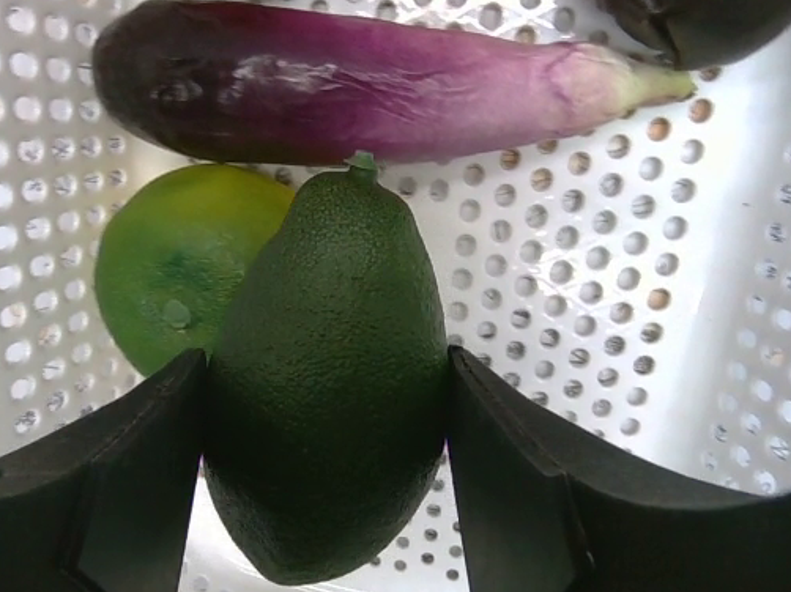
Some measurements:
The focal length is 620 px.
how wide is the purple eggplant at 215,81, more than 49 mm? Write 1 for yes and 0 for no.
0
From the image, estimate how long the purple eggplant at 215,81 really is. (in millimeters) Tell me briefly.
150 mm end to end.
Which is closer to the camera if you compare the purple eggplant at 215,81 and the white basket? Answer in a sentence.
The closer one is the purple eggplant.
